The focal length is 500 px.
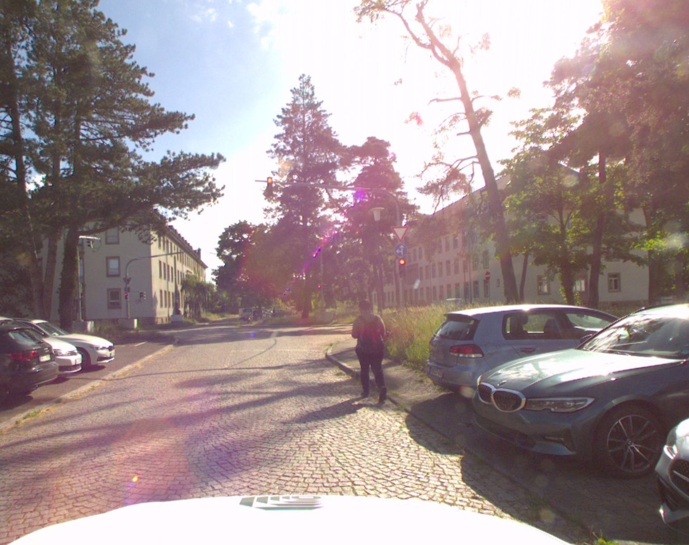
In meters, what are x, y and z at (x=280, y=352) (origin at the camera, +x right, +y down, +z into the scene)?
(-2.44, 2.86, 17.88)

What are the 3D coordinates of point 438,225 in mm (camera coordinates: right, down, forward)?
(4588, -2294, 26763)

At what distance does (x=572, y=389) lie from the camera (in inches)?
188

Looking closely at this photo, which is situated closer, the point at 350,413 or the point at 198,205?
the point at 350,413

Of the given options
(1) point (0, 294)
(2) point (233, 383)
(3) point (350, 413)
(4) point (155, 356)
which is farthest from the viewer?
(1) point (0, 294)

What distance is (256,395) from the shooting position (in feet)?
28.5

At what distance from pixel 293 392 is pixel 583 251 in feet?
93.6

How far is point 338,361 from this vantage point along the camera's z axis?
13.9 metres

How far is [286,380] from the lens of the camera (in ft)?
35.1

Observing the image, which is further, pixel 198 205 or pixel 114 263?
pixel 114 263

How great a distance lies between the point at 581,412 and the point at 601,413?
27 centimetres

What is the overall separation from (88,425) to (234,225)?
2383 inches

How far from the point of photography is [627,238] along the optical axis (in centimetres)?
3325

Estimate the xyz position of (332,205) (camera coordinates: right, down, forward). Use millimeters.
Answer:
(-1504, -6037, 47159)

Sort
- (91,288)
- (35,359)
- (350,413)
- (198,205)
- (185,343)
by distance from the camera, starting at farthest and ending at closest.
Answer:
1. (91,288)
2. (198,205)
3. (185,343)
4. (35,359)
5. (350,413)

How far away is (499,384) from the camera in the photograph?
5317 mm

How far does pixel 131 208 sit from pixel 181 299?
171 ft

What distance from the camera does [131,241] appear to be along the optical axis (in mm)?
52092

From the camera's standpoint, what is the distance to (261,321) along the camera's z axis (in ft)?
165

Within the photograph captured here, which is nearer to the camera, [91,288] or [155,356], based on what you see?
[155,356]

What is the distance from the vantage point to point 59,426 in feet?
21.7

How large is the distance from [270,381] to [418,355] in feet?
11.4

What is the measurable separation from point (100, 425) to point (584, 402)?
5.96 metres
